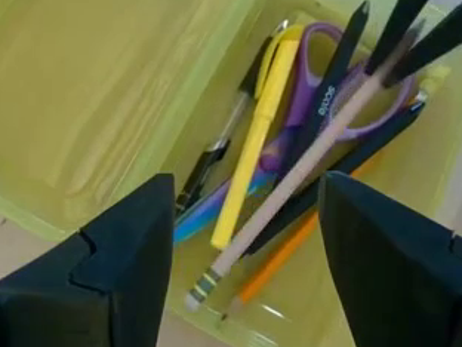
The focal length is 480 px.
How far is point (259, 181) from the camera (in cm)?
26.2
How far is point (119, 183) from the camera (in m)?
0.265
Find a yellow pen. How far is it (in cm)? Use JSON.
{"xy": [288, 40], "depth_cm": 28.1}
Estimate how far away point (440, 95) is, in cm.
30.3
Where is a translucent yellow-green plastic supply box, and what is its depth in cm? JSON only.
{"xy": [57, 91], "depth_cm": 27.2}
